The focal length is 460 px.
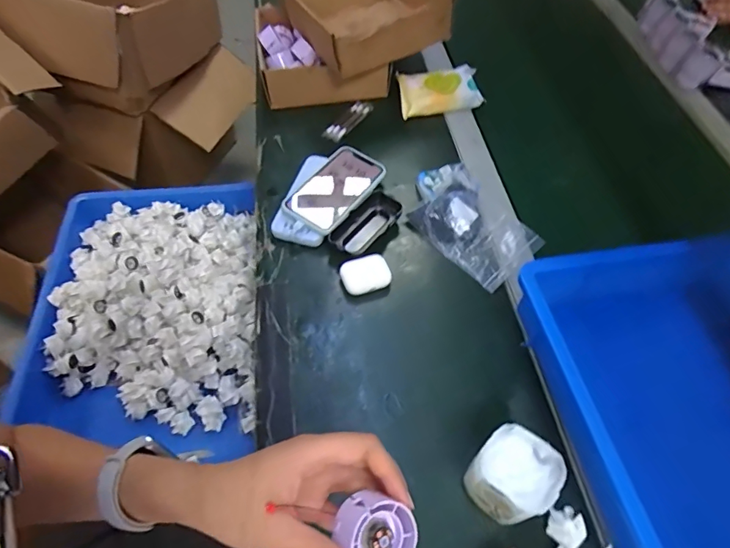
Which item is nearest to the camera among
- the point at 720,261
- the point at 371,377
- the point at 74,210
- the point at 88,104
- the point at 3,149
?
the point at 371,377

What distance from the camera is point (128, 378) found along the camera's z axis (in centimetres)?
74.4

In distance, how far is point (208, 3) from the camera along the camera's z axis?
1.305 m

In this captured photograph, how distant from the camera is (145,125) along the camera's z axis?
127.4 centimetres

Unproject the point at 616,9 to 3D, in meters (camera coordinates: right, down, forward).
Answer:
(0.568, -0.598, 1.043)

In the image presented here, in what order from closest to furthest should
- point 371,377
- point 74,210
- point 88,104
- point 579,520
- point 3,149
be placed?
point 579,520 < point 371,377 < point 74,210 < point 3,149 < point 88,104

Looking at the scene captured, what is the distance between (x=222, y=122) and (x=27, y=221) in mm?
684

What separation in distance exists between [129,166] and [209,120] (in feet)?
0.934

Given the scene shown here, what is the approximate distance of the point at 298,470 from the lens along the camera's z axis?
0.963ft

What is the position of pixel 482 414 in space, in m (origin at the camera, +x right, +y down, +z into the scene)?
(0.127, 0.151, 0.496)

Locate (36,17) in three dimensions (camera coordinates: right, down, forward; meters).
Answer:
(-0.745, -0.582, 1.049)

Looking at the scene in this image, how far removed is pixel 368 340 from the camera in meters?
0.530

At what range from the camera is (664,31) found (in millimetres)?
911

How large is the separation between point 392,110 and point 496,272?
0.343 meters

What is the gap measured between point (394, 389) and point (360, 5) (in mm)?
713

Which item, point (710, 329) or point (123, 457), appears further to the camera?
point (710, 329)

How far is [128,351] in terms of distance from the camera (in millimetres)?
731

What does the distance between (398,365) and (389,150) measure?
35.6 centimetres

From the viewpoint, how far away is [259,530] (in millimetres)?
280

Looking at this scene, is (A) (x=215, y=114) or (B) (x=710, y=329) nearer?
(B) (x=710, y=329)

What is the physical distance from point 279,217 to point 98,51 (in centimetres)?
83.8

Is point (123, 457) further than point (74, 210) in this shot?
No

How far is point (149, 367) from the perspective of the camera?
2.386 feet
